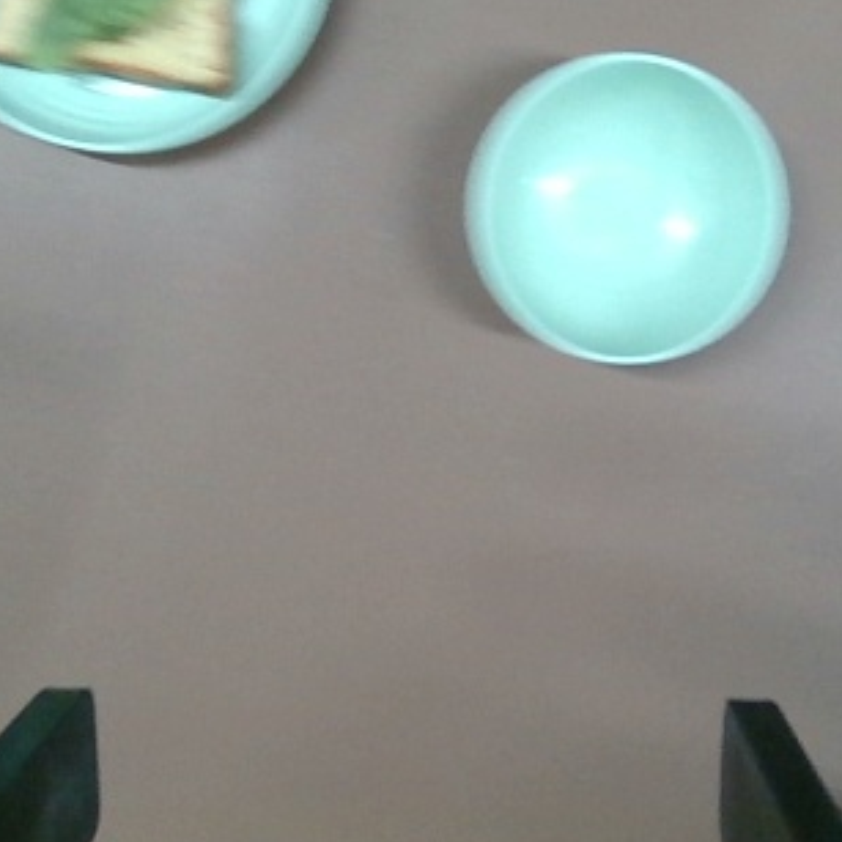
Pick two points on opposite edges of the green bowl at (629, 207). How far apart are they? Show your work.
Actual size ≈ 13.7 cm
Edge pixels: (601, 363), (653, 54)
Size in the image = √((653 − 601)² + (363 − 54)²) = 313 px
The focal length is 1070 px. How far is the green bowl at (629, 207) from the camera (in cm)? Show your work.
Distance = focal length × actual size ÷ size in the image = 1070 × 13.7 ÷ 313 = 46.8 cm
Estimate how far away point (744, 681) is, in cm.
54.2
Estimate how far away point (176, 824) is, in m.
0.539
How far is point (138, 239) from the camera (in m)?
0.513
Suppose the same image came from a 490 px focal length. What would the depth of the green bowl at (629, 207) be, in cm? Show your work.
Distance = focal length × actual size ÷ size in the image = 490 × 13.7 ÷ 313 = 21.4 cm
